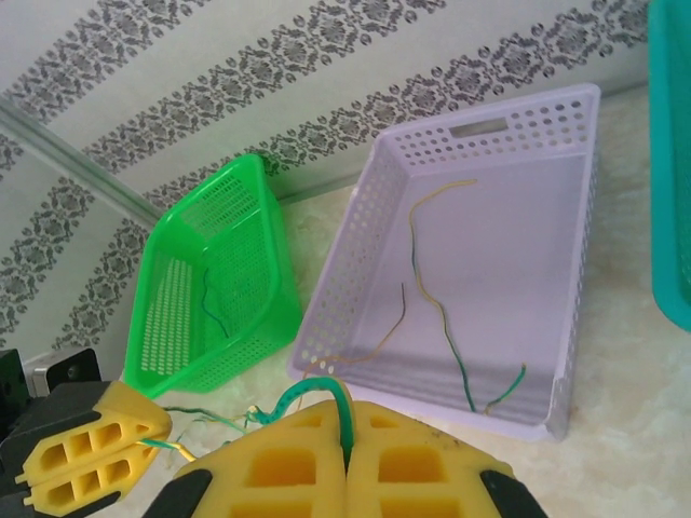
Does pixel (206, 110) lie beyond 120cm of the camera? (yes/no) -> No
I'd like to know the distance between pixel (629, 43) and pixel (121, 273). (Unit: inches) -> Best guess: 35.1in.
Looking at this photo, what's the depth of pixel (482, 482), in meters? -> That's 0.061m.
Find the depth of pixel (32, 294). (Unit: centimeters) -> Its depth is about 71.5cm.
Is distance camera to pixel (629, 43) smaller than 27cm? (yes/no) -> No
